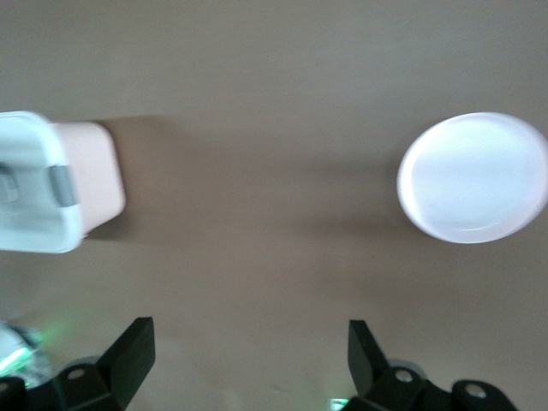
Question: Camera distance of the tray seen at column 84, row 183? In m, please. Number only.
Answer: 0.563

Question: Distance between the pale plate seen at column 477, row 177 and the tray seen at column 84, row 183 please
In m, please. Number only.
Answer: 0.620

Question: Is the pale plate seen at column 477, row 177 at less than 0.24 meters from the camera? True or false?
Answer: false

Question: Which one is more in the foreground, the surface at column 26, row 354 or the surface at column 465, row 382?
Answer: surface at column 465, row 382

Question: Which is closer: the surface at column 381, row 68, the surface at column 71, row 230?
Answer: surface at column 381, row 68

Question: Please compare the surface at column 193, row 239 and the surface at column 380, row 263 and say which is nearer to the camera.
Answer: surface at column 380, row 263

